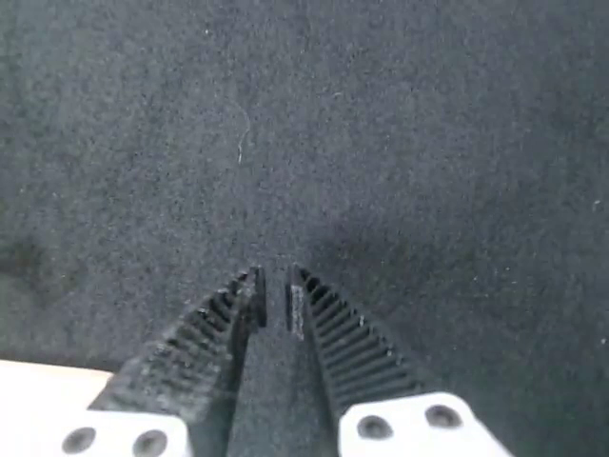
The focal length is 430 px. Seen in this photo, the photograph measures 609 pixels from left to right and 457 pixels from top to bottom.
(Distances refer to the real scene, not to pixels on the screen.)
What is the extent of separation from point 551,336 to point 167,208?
0.14 m

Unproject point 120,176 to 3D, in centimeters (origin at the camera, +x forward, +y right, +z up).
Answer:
(15.4, -6.4, 1.6)

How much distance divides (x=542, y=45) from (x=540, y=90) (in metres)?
0.02

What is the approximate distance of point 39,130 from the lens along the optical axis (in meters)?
0.15

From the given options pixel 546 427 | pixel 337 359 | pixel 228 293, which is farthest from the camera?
pixel 546 427

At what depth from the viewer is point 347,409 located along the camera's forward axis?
0.263 ft

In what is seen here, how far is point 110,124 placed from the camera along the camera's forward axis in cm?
15.6

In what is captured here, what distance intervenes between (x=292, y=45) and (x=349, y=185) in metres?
0.06

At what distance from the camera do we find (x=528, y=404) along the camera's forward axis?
0.494ft

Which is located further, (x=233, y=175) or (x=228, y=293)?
(x=233, y=175)

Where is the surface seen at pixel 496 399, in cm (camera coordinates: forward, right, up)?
(15.0, 6.8, -6.1)

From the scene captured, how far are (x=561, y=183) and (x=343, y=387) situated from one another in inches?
4.70

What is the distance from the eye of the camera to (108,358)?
15.1cm

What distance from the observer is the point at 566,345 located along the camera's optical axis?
0.15 metres

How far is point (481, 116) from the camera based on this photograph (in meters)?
0.16

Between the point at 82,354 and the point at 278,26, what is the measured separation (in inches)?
5.35

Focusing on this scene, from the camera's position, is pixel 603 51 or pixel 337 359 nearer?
pixel 337 359

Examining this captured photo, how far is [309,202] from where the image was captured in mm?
154

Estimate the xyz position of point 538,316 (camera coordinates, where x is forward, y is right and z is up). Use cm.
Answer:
(15.2, 8.4, -3.3)

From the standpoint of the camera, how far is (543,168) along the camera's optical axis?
156 millimetres

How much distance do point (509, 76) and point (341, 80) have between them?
0.201ft

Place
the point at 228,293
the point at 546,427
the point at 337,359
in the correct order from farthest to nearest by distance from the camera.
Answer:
the point at 546,427 > the point at 228,293 > the point at 337,359
